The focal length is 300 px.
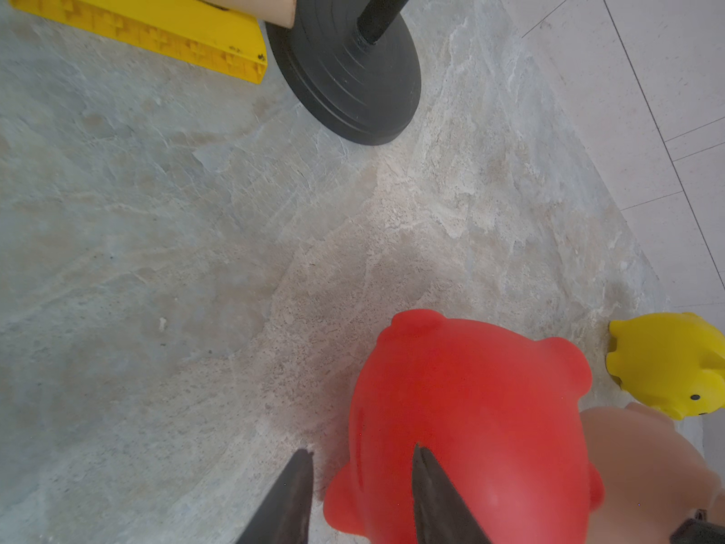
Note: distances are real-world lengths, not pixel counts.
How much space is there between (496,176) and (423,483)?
0.279 m

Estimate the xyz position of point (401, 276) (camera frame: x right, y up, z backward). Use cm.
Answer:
(2.6, -0.3, -20.6)

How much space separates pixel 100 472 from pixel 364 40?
0.242 meters

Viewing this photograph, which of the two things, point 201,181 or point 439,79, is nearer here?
point 201,181

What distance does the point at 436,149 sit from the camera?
0.811ft

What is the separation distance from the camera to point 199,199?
0.144 meters

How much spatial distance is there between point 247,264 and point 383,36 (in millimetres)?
165

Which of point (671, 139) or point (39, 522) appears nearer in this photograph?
point (39, 522)

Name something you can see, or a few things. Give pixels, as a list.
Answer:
- peach-pink pig (640, 470)

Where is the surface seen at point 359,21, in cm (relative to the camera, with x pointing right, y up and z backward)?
(-0.2, 14.1, -19.0)

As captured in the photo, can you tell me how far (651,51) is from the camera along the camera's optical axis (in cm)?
36.2

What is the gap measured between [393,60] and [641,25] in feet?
1.148

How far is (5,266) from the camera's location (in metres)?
0.106

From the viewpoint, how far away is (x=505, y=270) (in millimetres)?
277

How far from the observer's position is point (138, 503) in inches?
4.46

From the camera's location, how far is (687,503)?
196mm

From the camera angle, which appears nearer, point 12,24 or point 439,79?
point 12,24

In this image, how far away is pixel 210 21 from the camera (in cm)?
14.6
